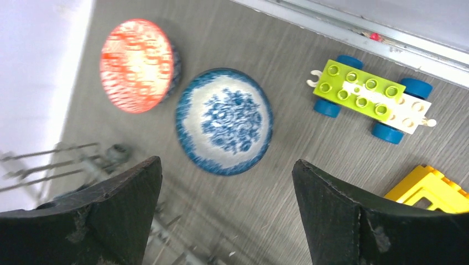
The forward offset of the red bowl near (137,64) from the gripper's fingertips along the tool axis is 0.223 m.
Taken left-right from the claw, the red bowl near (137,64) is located 0.135 m left.
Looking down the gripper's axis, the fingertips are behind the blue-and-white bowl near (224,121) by 0.133 m.
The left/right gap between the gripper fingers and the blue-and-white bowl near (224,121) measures 0.005 m left.
